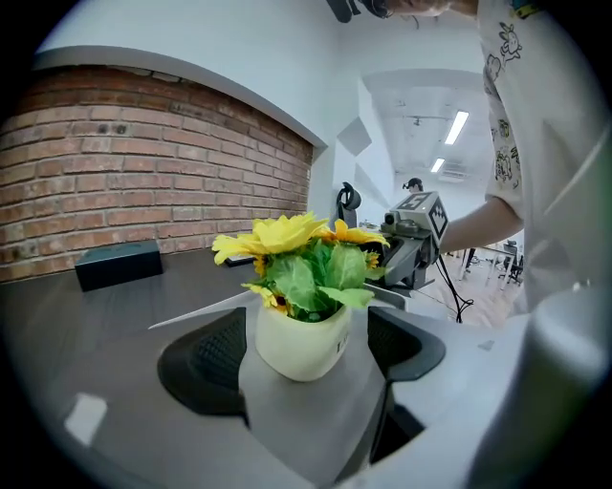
Prompt: Can you tell me whether point x=282, y=245 or point x=371, y=159 is closer to the camera?
Response: point x=282, y=245

Prompt: Work out how far point x=226, y=164 is from point x=371, y=159. Answer in cm.
Response: 194.5

Prompt: Estimate depth: point x=382, y=337. Answer in cm.
Response: 6.1

Prompt: Calculate the distance from point x=197, y=294 to point x=407, y=157. Answer in cm.
Response: 525.3

